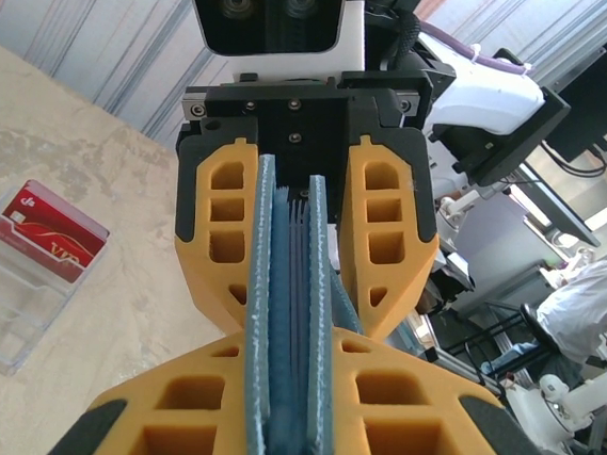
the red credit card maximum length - 9cm
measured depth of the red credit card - 38cm
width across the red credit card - 6cm
